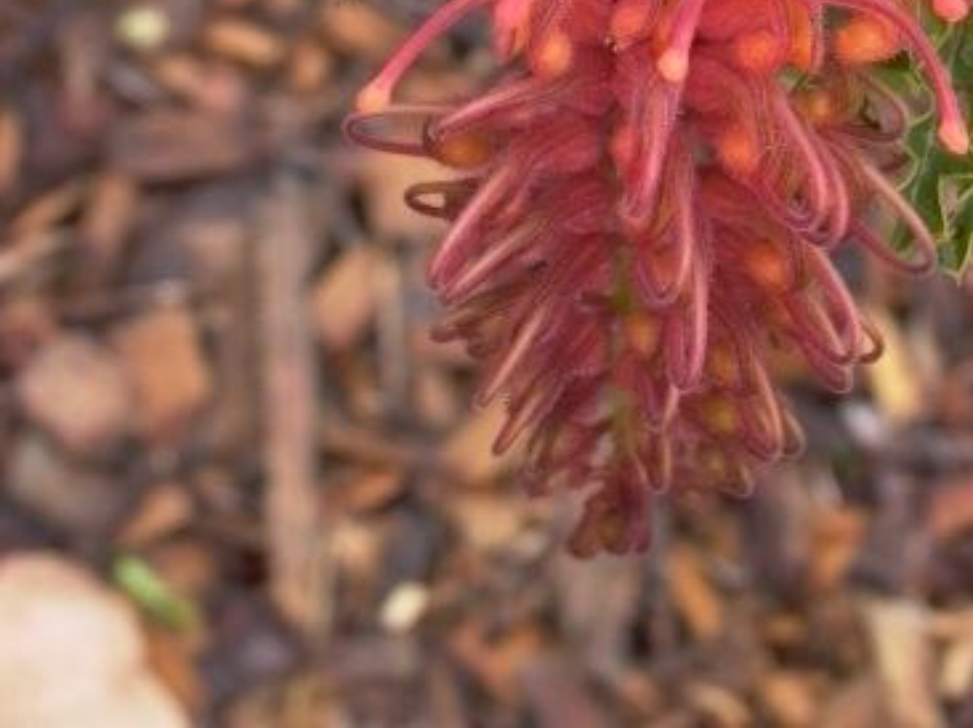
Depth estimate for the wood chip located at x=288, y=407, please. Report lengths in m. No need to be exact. Roughly 0.47m.
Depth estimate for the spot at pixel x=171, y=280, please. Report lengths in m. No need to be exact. Roughly 0.48m.
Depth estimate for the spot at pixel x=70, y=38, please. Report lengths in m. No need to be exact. Roughly 0.49m.
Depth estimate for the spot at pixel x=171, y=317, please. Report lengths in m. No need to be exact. Roughly 0.48m.
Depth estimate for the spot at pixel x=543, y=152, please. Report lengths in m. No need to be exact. Roughly 0.28m.
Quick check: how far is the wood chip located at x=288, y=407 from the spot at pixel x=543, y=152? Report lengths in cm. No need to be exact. Somewhere around 21cm.
